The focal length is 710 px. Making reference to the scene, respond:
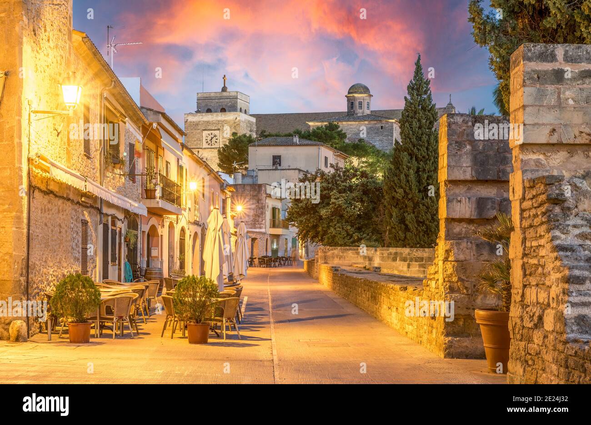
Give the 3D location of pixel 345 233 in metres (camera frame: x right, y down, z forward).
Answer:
(2.72, 1.12, 38.25)

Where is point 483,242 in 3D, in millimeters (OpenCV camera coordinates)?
(2847, 457, 10656)

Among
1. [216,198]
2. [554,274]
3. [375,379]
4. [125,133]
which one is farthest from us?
[216,198]

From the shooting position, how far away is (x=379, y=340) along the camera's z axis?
12.4 metres

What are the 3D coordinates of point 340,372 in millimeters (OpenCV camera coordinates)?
(568, 2031, 8938)

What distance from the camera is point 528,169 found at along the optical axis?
26.9 feet

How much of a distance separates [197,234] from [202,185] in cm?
284

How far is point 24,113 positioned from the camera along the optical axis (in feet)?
38.0

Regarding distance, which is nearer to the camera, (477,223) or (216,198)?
(477,223)

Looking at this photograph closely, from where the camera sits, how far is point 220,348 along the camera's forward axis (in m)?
11.1

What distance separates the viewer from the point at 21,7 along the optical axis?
37.7 ft

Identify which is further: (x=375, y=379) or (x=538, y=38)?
(x=538, y=38)

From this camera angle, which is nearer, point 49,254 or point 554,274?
point 554,274

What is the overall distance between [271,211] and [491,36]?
5370 cm

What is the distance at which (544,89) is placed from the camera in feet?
27.0

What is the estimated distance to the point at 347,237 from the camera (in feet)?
126

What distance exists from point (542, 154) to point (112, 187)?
1347 cm

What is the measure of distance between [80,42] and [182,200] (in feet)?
57.5

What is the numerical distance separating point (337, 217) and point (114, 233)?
20.3 meters

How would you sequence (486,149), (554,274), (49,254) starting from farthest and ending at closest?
(49,254) → (486,149) → (554,274)

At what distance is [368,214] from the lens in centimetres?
3912

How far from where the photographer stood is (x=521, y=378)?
7.62 m

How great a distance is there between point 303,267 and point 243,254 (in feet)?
82.6
